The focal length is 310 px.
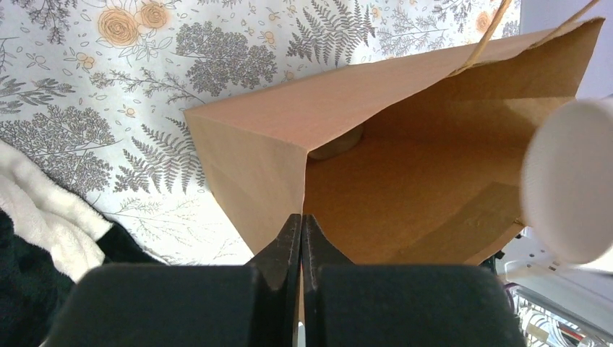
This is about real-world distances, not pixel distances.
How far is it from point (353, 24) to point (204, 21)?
0.221 meters

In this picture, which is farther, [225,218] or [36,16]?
[225,218]

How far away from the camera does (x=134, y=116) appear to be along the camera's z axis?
372 millimetres

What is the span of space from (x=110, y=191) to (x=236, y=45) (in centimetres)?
24.1

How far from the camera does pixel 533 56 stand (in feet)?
0.861

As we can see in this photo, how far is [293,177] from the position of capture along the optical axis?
14.3 cm

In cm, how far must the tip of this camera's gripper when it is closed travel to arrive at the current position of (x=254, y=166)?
6.0

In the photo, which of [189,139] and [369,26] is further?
[369,26]

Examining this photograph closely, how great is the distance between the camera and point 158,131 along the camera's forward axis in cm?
38.6

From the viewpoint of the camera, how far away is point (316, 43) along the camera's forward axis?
454 mm

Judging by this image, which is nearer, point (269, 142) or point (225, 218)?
point (269, 142)

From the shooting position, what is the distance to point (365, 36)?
48.6 centimetres

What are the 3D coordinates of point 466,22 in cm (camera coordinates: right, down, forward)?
(29.4, -28.6, 57.1)

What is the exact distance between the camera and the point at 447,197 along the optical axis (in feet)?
0.963

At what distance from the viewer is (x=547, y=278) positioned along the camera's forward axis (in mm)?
437

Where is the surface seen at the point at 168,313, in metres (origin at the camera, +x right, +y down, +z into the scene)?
(-0.014, 0.014, 0.031)

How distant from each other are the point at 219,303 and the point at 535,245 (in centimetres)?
57.1

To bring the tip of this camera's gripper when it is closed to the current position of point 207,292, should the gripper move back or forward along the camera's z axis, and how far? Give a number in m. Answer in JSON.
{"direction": "back", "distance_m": 0.117}

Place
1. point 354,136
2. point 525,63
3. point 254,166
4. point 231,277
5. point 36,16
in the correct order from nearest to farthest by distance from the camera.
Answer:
1. point 231,277
2. point 254,166
3. point 525,63
4. point 36,16
5. point 354,136

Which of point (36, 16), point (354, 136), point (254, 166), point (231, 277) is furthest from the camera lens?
point (354, 136)

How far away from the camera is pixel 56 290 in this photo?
0.962 feet

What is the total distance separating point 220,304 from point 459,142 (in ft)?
1.228

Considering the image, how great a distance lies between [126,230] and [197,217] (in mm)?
86

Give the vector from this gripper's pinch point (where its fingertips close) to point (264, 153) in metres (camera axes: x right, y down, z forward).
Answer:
(-0.021, -0.031, 0.019)

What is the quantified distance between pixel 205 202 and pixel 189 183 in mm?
34

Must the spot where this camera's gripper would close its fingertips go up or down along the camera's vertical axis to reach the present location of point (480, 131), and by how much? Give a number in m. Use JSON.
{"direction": "up", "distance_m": 0.067}

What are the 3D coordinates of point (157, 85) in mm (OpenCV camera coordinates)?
(-183, -111, 377)
